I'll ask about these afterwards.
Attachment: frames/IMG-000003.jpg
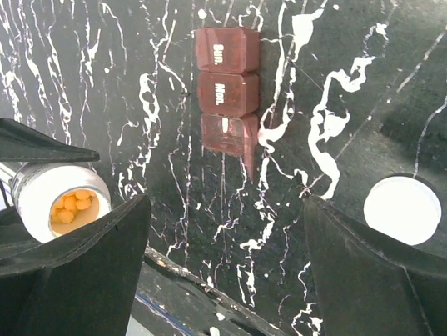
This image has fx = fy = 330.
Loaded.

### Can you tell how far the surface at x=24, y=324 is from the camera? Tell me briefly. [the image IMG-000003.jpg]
61 mm, roughly.

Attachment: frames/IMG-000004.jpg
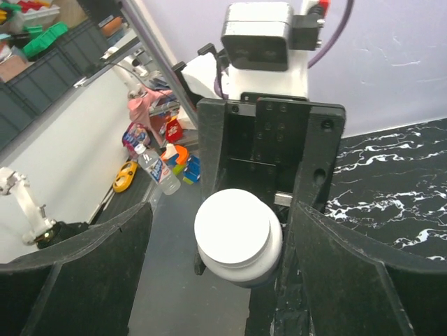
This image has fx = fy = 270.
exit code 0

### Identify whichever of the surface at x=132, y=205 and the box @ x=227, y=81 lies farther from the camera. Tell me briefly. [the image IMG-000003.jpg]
The box @ x=227, y=81 lies farther out.

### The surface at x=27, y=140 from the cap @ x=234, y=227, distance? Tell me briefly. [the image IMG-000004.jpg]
About 2410 mm, straight-line.

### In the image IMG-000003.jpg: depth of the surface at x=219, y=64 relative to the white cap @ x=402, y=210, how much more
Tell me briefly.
I'd say 30 mm.

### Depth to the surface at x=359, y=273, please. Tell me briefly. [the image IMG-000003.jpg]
The surface at x=359, y=273 sits about 86 mm away.

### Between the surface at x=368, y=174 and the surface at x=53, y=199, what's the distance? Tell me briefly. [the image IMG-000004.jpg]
Estimated: 2258 mm.

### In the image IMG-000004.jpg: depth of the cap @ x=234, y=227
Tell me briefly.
I'd estimate 138 mm.

